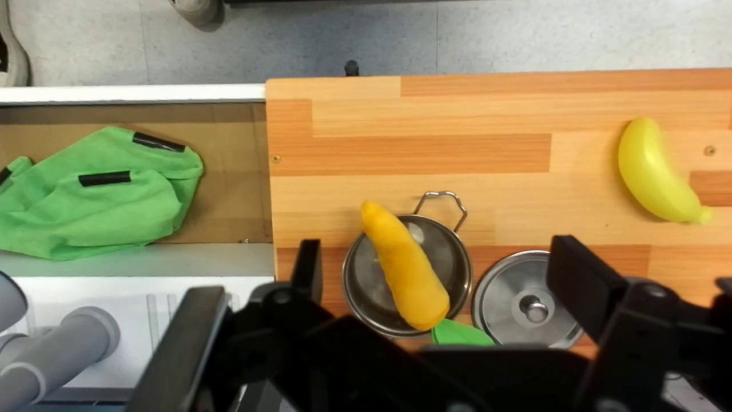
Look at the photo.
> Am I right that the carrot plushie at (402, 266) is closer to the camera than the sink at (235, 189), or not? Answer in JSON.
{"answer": true}
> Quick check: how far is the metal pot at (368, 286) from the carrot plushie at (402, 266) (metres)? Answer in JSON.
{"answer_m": 0.057}
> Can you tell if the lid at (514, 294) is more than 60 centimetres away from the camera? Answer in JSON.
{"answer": false}
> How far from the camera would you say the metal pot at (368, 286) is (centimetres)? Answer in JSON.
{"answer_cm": 35.1}
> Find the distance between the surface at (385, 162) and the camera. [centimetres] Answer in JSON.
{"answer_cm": 34.4}
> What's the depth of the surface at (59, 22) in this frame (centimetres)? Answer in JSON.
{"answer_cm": 88.0}
